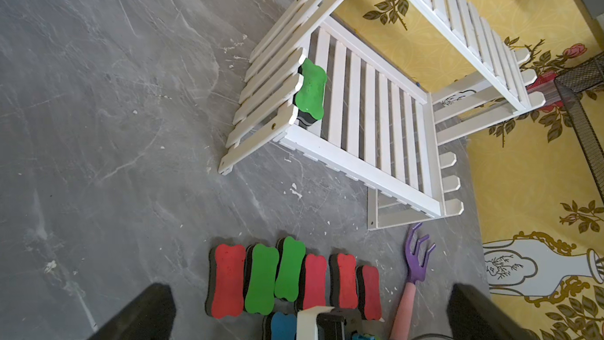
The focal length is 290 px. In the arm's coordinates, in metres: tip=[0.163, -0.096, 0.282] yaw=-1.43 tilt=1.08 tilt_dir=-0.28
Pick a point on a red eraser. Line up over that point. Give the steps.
Red eraser: pixel (229, 256)
Where the gripper would land: (137, 296)
Error right in the image ≈ 0.085 m
Error up in the image ≈ 0.038 m
Image right, in the arm's axes = (cos(yaw), sin(yaw)) = (cos(-1.43), sin(-1.43)) = (0.140, -0.990)
Image up, in the arm's axes = (-sin(yaw), cos(yaw)) = (0.990, 0.140)
Move = error right × image right + error up × image up = 0.085 × (0.140, -0.990) + 0.038 × (0.990, 0.140) = (0.050, -0.079) m
New position = tip + move = (0.163, -0.096) + (0.050, -0.079) = (0.213, -0.175) m
Length of the move = √(0.050² + (-0.079)²) = 0.093 m
Lined up to begin with (within 0.02 m)? 0.093 ≥ 0.02, so no
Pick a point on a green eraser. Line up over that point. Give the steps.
Green eraser: pixel (291, 247)
Where the gripper would land: (137, 296)
Error right in the image ≈ 0.173 m
Error up in the image ≈ 0.055 m
Image right, in the arm's axes = (cos(yaw), sin(yaw)) = (cos(-1.43), sin(-1.43)) = (0.140, -0.990)
Image up, in the arm's axes = (-sin(yaw), cos(yaw)) = (0.990, 0.140)
Move = error right × image right + error up × image up = 0.173 × (0.140, -0.990) + 0.055 × (0.990, 0.140) = (0.079, -0.164) m
New position = tip + move = (0.163, -0.096) + (0.079, -0.164) = (0.242, -0.260) m
Length of the move = √(0.079² + (-0.164)²) = 0.182 m
Lined up to begin with (within 0.02 m)? 0.182 ≥ 0.02, so no
